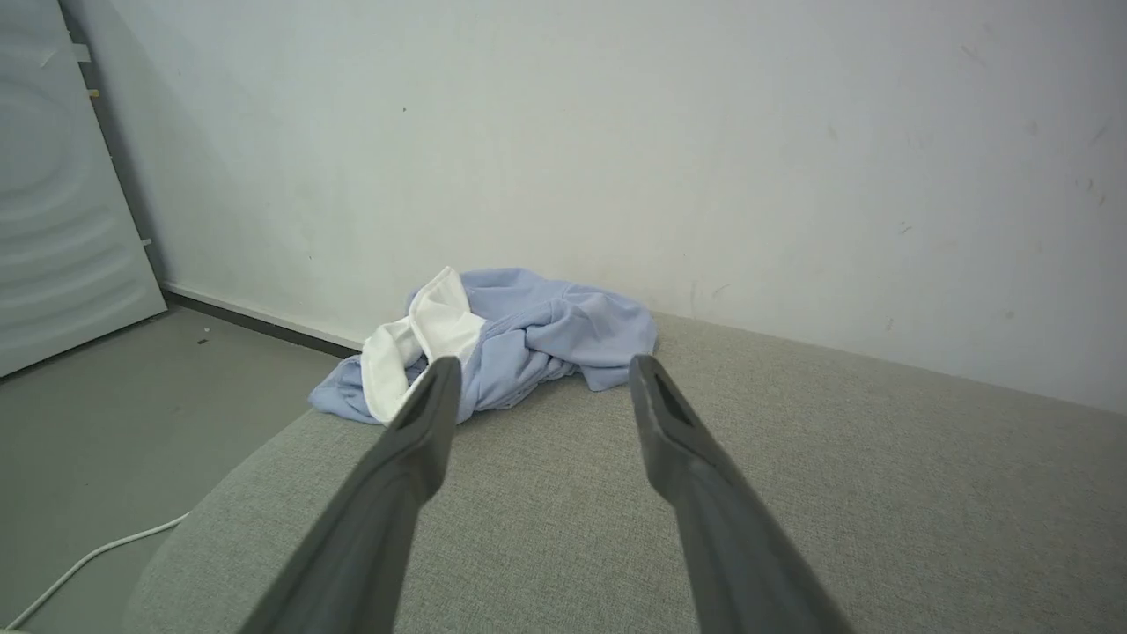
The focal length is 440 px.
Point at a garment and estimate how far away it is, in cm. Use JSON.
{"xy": [530, 328], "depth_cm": 36.9}
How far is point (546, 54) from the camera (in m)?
0.611
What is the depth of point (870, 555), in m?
0.248
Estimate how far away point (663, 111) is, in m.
0.588
